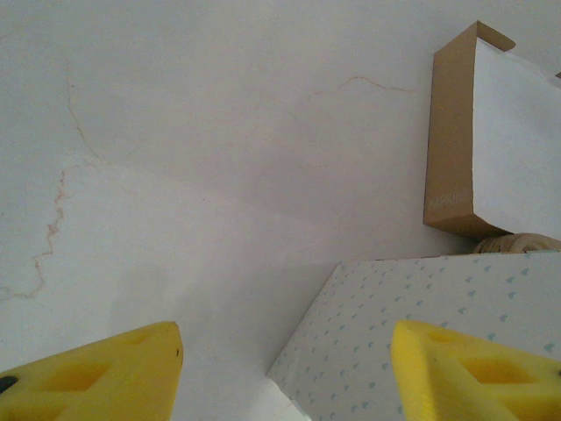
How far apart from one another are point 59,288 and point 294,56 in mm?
272

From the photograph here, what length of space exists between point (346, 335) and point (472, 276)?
83 millimetres

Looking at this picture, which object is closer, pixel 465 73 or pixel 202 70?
pixel 202 70

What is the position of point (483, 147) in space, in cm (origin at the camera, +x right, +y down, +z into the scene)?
(19.4, -6.0, 32.8)

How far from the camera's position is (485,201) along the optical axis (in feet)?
1.050

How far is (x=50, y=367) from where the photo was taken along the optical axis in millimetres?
68

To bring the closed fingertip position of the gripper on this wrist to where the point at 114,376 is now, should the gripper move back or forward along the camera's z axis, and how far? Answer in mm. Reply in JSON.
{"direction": "back", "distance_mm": 29}

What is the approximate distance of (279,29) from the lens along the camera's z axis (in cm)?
32.4

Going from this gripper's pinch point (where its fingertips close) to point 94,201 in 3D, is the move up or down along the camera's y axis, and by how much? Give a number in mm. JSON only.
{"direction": "up", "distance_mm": 41}

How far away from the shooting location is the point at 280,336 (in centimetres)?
27.1

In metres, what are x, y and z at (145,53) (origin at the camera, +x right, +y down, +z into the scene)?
(-0.109, -0.126, 0.274)

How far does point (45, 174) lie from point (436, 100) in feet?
1.201

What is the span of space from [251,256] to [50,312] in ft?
0.458

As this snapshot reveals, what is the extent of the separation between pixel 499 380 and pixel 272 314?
213 mm

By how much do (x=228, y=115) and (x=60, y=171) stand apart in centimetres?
13.2

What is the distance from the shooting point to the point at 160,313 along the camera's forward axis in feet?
0.799

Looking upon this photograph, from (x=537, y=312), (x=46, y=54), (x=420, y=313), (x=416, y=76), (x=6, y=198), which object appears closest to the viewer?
(x=537, y=312)

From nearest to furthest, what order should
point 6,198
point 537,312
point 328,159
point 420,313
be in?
point 537,312
point 420,313
point 6,198
point 328,159

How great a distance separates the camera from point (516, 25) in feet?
1.512

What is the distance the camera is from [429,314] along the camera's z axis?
0.172 meters

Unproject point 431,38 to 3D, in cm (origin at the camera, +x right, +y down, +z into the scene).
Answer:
(17.5, -20.0, 39.7)

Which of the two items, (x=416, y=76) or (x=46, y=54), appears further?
(x=416, y=76)

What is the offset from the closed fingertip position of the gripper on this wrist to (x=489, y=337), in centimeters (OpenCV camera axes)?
(8.3, 1.7, 4.5)

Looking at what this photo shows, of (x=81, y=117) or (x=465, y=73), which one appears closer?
(x=81, y=117)

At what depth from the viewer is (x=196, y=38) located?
29.2 cm

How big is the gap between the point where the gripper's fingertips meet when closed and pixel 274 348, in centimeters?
18.9

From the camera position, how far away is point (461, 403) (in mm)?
59
